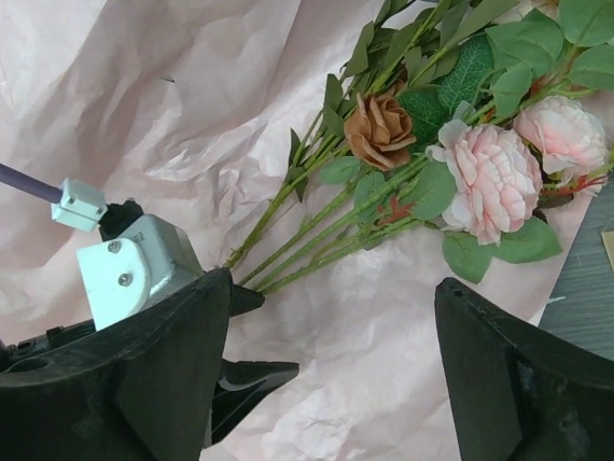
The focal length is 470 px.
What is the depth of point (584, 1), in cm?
22.9
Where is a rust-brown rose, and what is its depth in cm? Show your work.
Position in the image: (379, 125)
Opposite edges: (371, 94), (387, 170)
Size in the image = √((387 − 371)² + (170 − 94)²) = 78 px
Physical size ≈ 4.5 cm
Distance = focal length × physical size / size in the image = 470 × 4.5 / 78 = 27.1 cm
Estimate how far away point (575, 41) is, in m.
0.244
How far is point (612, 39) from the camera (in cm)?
24.3
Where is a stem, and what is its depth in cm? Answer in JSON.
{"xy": [408, 222], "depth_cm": 32.9}
